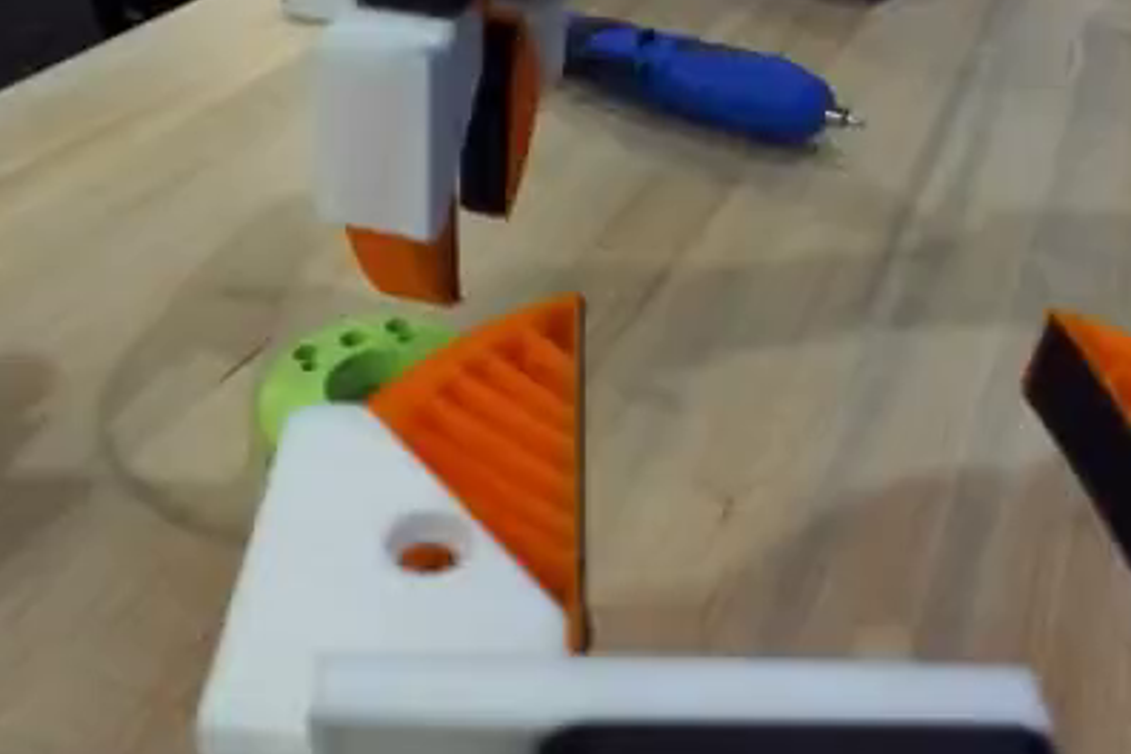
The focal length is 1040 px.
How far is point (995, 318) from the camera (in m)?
0.465
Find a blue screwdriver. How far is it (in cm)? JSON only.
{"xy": [744, 92], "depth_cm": 57.8}
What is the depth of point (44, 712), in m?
0.315
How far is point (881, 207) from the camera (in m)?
0.540
